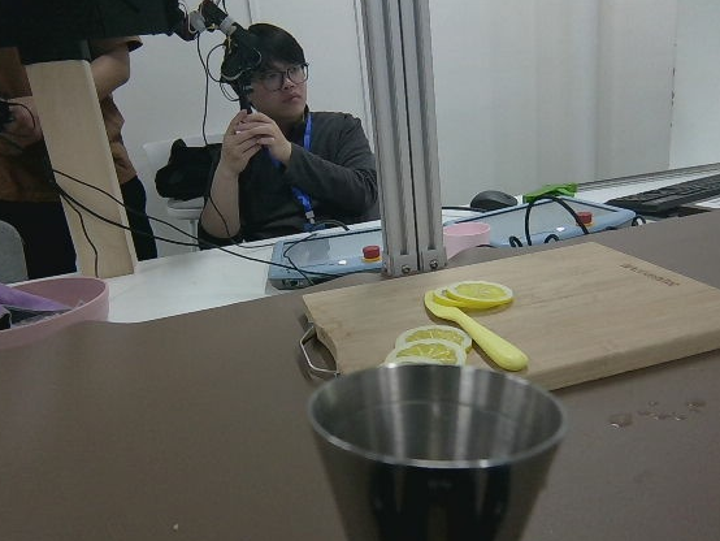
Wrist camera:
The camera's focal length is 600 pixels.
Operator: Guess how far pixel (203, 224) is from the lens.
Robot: It's 150.7 cm away.
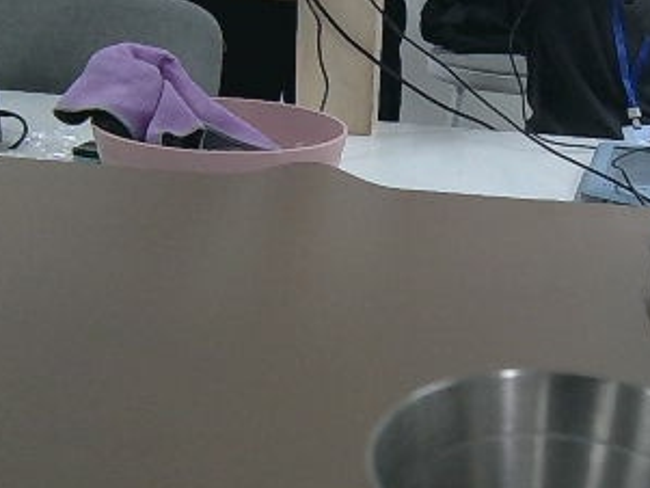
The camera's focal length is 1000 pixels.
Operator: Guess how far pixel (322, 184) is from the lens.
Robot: It's 62.3 cm away.
